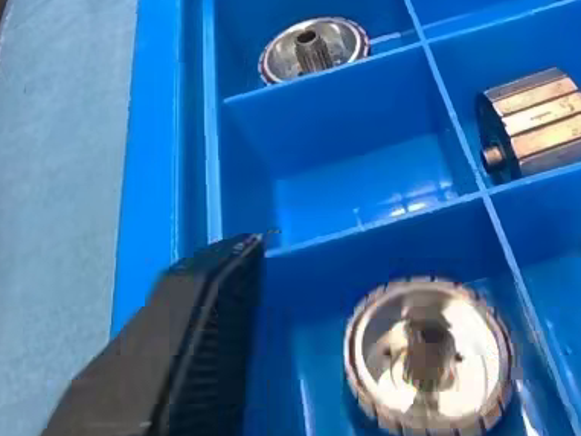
How far off is the roller at x=427, y=360 from whoever took this picture? Tell me briefly.

About 12.0 cm from the camera.

I want to know how far the spot at x=44, y=133 is from the camera. Tell me briefly.

24.5 cm from the camera.

When you look at this picture and think about how far things are from the camera, which would you say is nearer, the spot at x=345, y=252 or the spot at x=90, y=48? Answer in a sentence.

The closer one is the spot at x=345, y=252.

farther from camera: the spot at x=168, y=252 or the spot at x=292, y=220? Answer in a sentence.

The spot at x=292, y=220 is the more distant one.

Would you say the spot at x=511, y=60 sits under 26 cm away from the camera? (yes/no)

yes

Measure the straight-line distance from the roller at x=427, y=360 to the spot at x=292, y=220. Tell me briefly.

Roughly 6.4 cm in a straight line.

What's the distance from my viewpoint to the spot at x=134, y=198? Answer in a sentence.

I'd estimate 12.7 cm.

